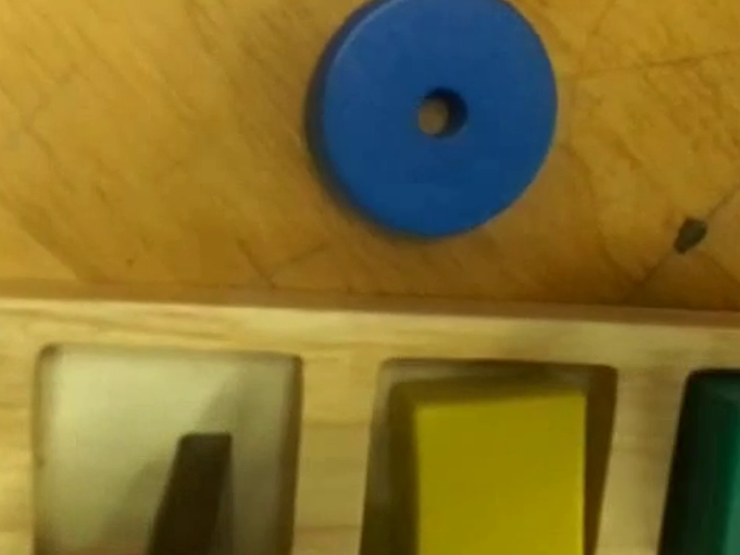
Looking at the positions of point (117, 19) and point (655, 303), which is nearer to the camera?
point (117, 19)

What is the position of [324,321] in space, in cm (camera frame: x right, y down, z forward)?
(-0.7, 0.7, 16.9)

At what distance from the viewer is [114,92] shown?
171 millimetres

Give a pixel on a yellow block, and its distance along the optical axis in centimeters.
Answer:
(499, 492), 16.9 centimeters

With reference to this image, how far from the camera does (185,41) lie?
0.171 metres

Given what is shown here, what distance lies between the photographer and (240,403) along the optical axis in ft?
0.580

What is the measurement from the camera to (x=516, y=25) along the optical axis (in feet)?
0.558

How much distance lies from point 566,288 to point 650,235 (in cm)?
1.7

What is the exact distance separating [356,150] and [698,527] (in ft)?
0.262

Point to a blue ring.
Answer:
[434, 112]

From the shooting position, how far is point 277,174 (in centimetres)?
17.8

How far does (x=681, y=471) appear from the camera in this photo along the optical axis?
183 mm

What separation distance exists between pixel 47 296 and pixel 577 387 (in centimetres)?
7.9

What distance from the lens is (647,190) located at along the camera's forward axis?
0.190 metres

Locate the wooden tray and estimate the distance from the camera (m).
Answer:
[327, 328], 0.170 m

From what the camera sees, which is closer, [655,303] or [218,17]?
[218,17]

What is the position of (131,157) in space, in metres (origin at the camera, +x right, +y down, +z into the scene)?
(-0.036, -0.018, 0.173)

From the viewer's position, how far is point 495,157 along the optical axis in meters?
0.173
